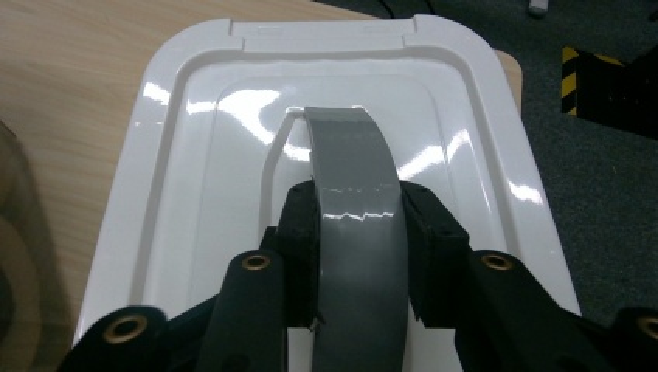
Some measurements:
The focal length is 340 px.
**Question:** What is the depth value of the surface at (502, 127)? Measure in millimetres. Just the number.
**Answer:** 158

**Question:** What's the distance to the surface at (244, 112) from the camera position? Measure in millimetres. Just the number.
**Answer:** 177

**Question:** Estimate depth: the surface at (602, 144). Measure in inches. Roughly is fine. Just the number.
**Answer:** 44

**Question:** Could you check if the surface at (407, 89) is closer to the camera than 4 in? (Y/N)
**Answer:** N.

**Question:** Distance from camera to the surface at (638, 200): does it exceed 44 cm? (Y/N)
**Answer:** Y.

